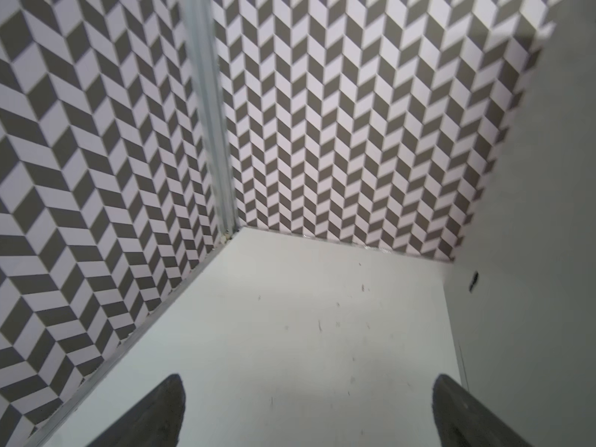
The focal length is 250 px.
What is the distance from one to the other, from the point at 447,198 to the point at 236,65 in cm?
39.2

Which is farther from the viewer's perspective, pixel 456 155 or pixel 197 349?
pixel 456 155

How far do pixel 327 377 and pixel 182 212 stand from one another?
329 mm

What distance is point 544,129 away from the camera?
0.678 feet

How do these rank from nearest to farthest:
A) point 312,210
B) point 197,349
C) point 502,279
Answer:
point 502,279, point 197,349, point 312,210

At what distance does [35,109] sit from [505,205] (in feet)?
1.444

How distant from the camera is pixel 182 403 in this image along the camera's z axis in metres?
0.088

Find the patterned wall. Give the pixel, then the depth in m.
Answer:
(34, 155), 0.236 m

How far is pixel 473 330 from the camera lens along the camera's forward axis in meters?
0.246

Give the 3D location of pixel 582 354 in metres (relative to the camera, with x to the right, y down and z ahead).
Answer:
(0.152, 0.065, 0.123)

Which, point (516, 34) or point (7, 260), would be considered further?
point (516, 34)

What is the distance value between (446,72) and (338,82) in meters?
0.141

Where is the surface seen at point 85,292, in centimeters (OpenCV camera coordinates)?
(-24.3, 7.6, 28.7)

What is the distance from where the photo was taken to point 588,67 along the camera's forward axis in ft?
0.571

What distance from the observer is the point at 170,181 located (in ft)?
1.283

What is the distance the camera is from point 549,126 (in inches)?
7.89

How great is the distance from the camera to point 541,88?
8.91 inches

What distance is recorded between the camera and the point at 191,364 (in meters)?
0.255
